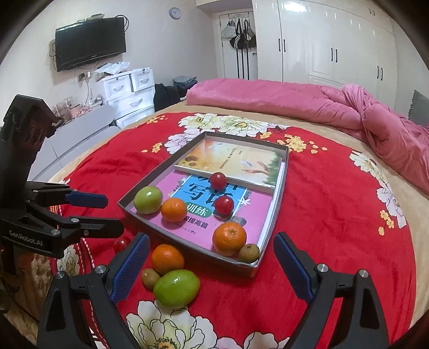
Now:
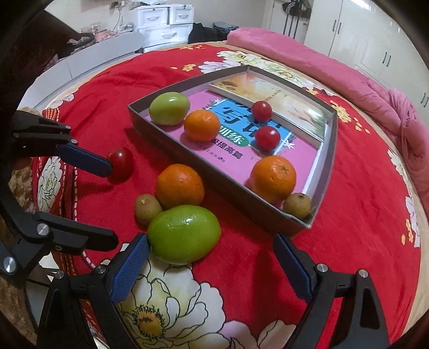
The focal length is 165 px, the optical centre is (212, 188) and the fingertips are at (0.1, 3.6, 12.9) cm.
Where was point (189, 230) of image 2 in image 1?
[178, 286]
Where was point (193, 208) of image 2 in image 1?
[178, 272]
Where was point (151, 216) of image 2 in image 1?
[153, 282]
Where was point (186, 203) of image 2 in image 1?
[173, 269]
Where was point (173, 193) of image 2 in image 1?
[163, 265]
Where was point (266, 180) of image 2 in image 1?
[221, 244]
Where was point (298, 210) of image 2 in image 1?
[248, 257]
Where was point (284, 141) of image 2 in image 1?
[240, 200]
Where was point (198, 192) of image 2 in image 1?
[179, 261]
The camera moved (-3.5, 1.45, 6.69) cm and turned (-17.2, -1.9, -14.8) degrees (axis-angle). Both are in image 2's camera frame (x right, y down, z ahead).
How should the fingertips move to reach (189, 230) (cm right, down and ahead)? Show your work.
Same point in image 1: (178, 286)
Lens distortion: too large to triangulate
Estimated depth ≈ 10.6 cm
Right of the camera ≈ -1.6 cm
Down from the camera ≈ 2.8 cm
From the fingertips = (right, down, depth) - fingertips = (-1.6, 2.8, 10.6) - (0.1, 3.6, 12.9) = (-1.7, -0.8, -2.3) cm
If I closed now, would that point be between the fingertips? maybe
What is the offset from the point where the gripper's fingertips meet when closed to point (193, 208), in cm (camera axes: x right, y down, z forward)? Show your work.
Same point in image 1: (178, 272)
Lens distortion: too large to triangulate
Estimated depth ≈ 11.8 cm
Right of the camera = (x - centre x) × depth / focal length = (193 - 212) × 11.8 / 165 = -1.4 cm
Down from the camera = (y - centre y) × depth / focal length = (208 - 188) × 11.8 / 165 = 1.4 cm
From the fingertips = (right, down, depth) - fingertips = (-1.4, 1.4, 11.8) - (0.1, 3.6, 12.9) = (-1.5, -2.2, -1.1) cm
If I closed now, would that point be between the fingertips? no
